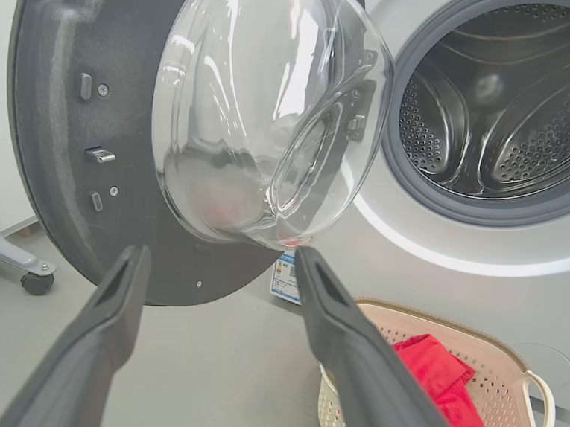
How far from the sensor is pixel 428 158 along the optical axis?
0.646 meters

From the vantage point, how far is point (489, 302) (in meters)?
0.623

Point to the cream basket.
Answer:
(504, 374)

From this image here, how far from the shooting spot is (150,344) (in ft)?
1.949

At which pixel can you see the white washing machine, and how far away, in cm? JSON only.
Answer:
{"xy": [533, 256], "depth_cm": 59.5}

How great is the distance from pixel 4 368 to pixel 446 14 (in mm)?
796

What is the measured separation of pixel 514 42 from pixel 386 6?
0.593 ft

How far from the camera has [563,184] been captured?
55.4cm

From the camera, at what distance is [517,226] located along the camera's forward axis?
59.1 centimetres

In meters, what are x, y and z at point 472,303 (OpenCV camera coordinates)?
(0.302, 0.149, 0.634)

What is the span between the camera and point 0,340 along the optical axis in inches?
18.88

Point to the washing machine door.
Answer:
[86, 114]

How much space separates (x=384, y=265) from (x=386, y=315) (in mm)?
88

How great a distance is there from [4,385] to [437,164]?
2.434ft

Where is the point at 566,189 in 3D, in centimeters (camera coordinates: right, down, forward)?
(38.7, -3.3, 55.2)

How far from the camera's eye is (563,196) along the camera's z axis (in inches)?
21.85

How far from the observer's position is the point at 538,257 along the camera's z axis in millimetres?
593
